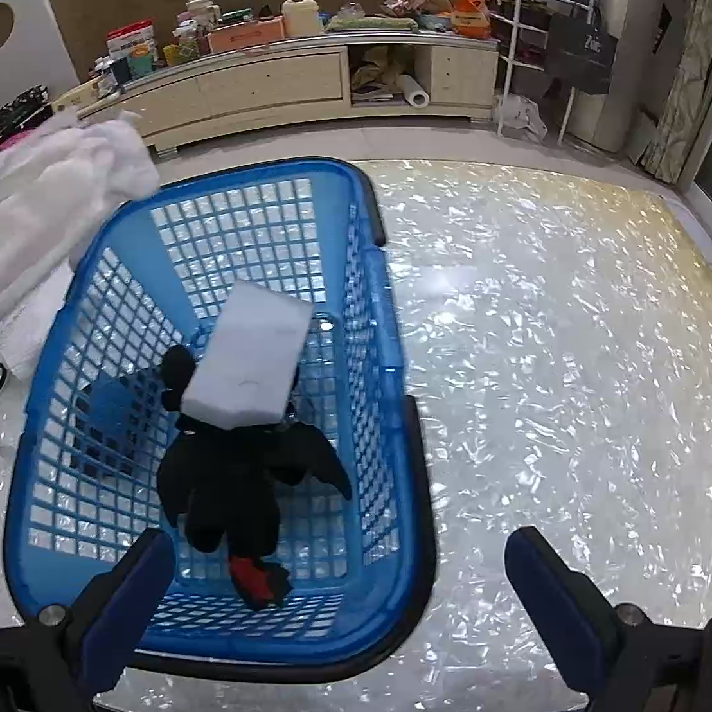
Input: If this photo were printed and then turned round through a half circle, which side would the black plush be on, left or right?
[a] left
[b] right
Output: [b] right
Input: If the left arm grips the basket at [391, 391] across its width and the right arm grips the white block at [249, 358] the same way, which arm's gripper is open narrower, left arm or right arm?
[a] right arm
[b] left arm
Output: [a] right arm
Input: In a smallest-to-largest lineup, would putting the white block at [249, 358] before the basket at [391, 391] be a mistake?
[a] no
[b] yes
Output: [a] no
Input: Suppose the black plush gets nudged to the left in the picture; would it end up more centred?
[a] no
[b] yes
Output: [a] no
